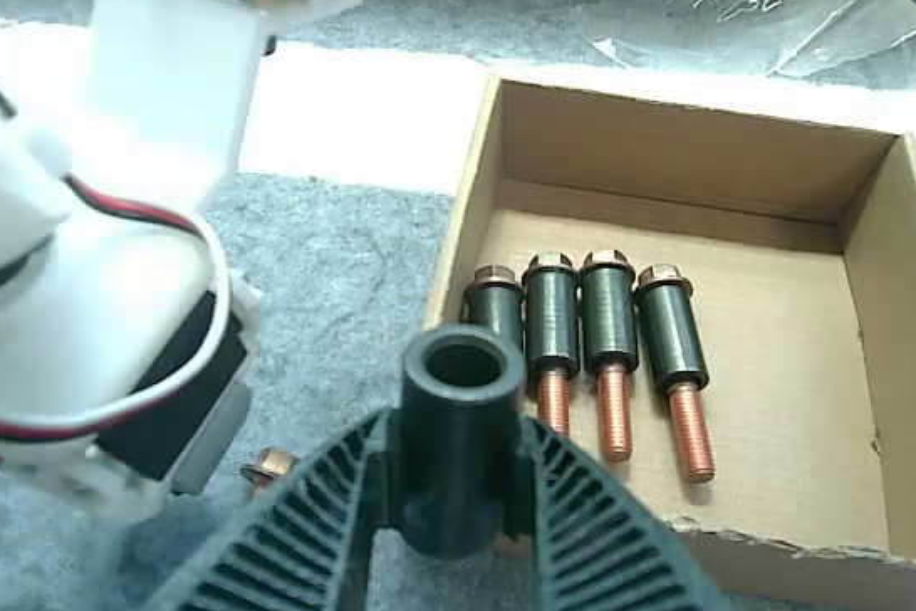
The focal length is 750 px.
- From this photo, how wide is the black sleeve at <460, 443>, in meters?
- The real-world width of the black sleeve at <460, 443> is close to 0.017 meters.
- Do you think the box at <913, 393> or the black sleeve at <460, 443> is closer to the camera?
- Of the two, the box at <913, 393> and the black sleeve at <460, 443>, the one nearest the camera is the black sleeve.
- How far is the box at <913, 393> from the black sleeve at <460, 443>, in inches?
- Between the box at <913, 393> and the black sleeve at <460, 443>, the distance is 7.2 inches.
